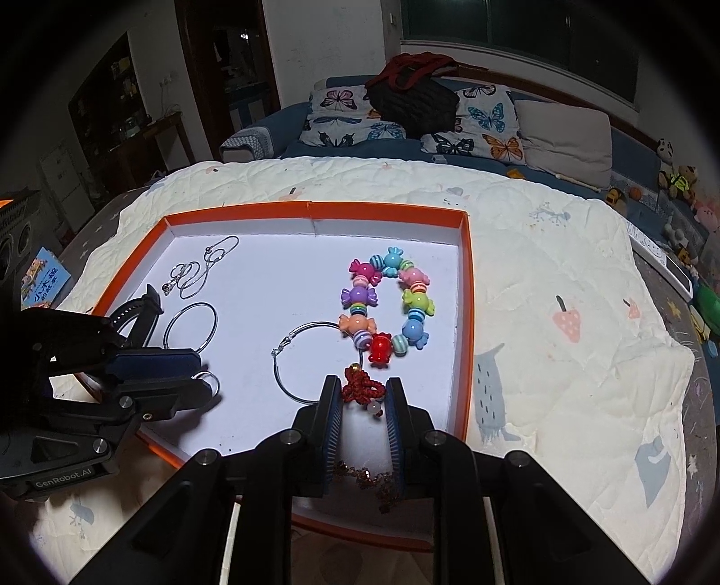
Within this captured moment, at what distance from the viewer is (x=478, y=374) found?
4.68 inches

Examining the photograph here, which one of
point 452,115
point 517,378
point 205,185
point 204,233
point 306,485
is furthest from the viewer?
point 452,115

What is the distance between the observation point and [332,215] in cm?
17.2

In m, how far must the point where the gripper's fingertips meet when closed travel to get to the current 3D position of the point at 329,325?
0.04

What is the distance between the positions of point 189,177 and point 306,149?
0.91 meters

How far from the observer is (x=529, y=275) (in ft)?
0.50

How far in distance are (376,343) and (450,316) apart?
42 millimetres

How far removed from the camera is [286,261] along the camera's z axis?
0.17 meters

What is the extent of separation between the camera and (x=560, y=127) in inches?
30.46

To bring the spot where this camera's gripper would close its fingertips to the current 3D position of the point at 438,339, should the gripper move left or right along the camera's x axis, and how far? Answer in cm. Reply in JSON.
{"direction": "right", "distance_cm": 3.6}

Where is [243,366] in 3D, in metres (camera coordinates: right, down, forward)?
(-0.060, 0.028, 0.131)

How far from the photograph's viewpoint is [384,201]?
21.0 cm

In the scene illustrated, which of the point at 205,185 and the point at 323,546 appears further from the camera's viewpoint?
the point at 205,185

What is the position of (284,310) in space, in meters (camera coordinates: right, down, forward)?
(-0.042, -0.001, 0.149)

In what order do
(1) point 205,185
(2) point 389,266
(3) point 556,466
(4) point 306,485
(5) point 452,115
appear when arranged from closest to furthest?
(4) point 306,485 → (3) point 556,466 → (2) point 389,266 → (1) point 205,185 → (5) point 452,115

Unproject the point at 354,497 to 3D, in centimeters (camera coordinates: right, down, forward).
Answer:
(-0.2, 7.1, 9.0)

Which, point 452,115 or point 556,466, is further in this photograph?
point 452,115

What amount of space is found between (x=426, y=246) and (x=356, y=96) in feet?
4.23

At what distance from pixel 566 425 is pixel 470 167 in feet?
3.35

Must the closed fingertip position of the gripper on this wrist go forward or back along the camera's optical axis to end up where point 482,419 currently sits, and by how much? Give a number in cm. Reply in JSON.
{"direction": "back", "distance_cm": 2.3}

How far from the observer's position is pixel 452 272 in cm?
15.2

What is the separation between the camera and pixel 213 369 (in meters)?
0.13

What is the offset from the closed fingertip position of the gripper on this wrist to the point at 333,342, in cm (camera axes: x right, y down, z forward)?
(-1.4, -2.2, 0.4)

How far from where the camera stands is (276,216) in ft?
0.60

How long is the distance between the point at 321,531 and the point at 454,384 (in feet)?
0.26

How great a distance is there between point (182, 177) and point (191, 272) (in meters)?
0.22

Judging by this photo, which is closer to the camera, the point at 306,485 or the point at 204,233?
the point at 306,485
